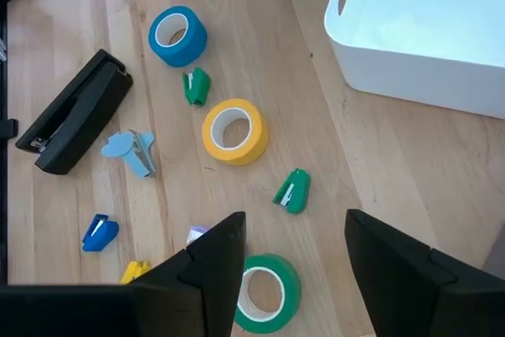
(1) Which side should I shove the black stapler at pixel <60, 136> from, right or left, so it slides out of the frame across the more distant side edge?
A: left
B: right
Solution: A
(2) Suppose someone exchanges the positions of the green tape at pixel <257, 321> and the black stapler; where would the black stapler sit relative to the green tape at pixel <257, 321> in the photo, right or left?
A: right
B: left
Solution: A
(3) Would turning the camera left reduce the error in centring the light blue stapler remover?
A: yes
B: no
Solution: A
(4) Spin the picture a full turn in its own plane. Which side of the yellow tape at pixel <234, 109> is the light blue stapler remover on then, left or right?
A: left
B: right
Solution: A
